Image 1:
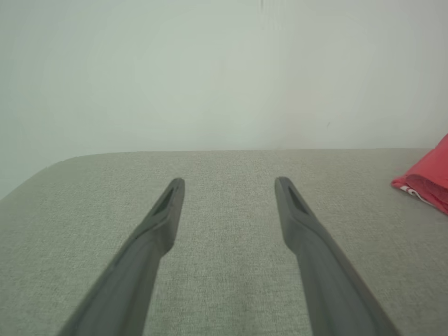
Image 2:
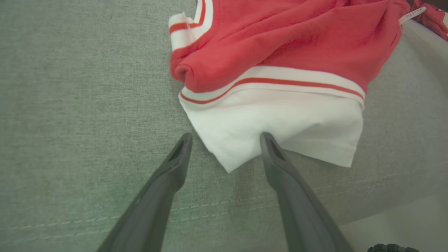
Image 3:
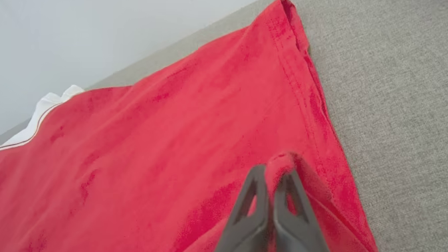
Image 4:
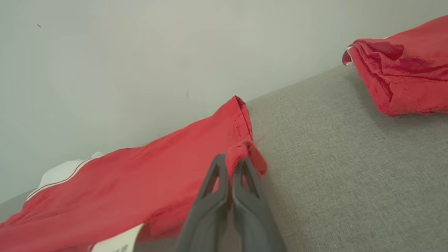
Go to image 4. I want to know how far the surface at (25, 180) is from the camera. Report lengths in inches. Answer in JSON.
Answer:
{"result_in": 27.6}
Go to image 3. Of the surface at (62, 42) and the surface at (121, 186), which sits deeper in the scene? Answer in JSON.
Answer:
{"result": "surface at (62, 42)"}
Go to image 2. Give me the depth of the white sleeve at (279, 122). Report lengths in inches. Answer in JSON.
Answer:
{"result_in": 4.4}
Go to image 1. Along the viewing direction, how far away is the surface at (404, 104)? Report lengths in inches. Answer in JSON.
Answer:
{"result_in": 21.8}
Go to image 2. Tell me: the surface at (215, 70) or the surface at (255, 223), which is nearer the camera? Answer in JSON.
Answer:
{"result": "surface at (215, 70)"}
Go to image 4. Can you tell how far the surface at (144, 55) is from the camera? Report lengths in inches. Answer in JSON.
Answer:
{"result_in": 21.1}
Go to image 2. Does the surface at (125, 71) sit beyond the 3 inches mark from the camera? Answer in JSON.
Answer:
{"result": true}
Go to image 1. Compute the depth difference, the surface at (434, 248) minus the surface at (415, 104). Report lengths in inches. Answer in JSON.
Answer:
{"result_in": -13.8}
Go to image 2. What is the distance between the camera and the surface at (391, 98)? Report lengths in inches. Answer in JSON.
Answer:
{"result_in": 6.6}
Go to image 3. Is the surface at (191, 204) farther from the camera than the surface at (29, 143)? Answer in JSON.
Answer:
{"result": false}
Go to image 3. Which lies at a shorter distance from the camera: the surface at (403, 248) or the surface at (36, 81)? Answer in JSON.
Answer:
{"result": "surface at (403, 248)"}
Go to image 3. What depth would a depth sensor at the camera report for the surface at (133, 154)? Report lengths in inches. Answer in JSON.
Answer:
{"result_in": 10.8}
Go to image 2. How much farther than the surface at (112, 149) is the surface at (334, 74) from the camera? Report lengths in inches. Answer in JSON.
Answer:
{"result_in": 1.3}
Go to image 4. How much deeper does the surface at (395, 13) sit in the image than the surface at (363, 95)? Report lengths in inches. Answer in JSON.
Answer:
{"result_in": 7.6}
